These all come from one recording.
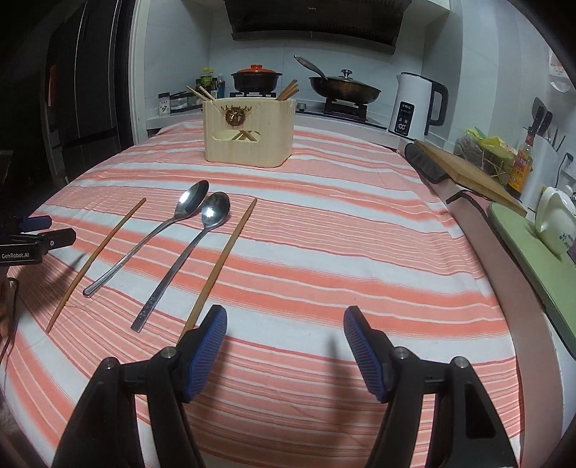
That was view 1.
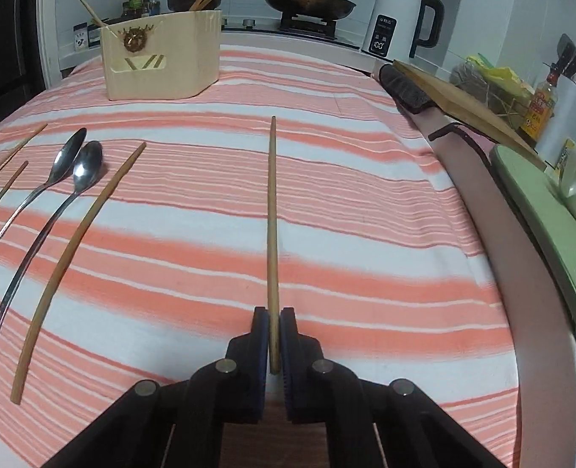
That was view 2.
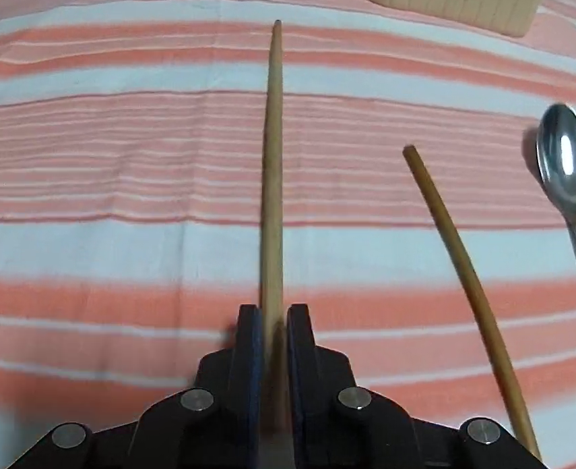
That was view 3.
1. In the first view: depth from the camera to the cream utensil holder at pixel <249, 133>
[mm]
343
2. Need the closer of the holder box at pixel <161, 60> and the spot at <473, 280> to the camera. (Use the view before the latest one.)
spot at <473, 280>
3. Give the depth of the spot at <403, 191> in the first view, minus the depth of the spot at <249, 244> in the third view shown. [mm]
186
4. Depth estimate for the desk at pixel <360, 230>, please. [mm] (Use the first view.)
246
